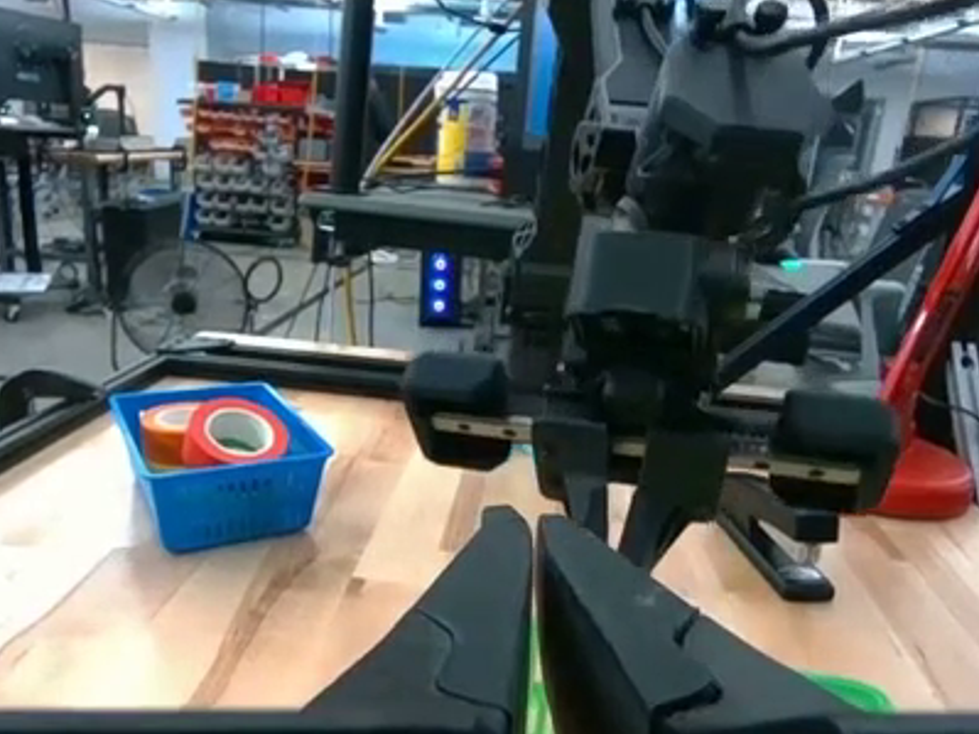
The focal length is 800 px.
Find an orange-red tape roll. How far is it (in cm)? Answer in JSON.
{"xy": [239, 435], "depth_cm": 48.9}
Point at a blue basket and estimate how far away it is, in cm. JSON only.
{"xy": [239, 502], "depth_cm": 45.4}
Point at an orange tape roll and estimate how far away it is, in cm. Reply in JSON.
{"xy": [163, 421], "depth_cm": 48.9}
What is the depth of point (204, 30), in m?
3.790
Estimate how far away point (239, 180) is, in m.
3.600
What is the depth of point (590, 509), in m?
0.290
